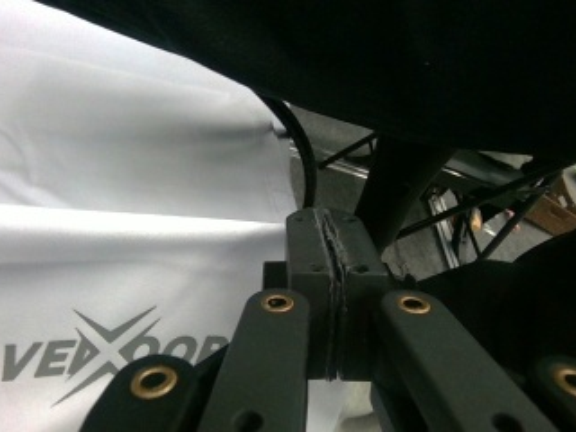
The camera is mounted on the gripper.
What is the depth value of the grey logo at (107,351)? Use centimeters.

Approx. 15.8 cm.

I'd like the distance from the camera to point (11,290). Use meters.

Approx. 0.156 m.

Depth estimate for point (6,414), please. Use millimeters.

Approx. 117 mm.

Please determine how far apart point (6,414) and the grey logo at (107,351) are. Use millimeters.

Approx. 43 mm.

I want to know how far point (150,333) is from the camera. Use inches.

Approx. 6.7 in.

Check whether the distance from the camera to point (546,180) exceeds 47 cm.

Yep.

